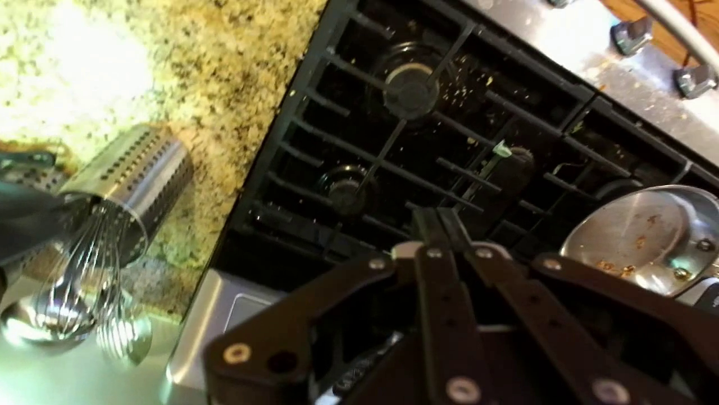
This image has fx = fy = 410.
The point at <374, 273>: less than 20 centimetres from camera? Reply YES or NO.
YES.

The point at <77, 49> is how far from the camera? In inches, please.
About 21.6 inches.

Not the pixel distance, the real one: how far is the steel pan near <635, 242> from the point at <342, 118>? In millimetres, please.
About 556 millimetres.

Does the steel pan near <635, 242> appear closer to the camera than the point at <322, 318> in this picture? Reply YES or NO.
NO.

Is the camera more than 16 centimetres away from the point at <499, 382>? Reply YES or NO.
NO.

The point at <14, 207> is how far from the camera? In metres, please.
About 0.447 metres.

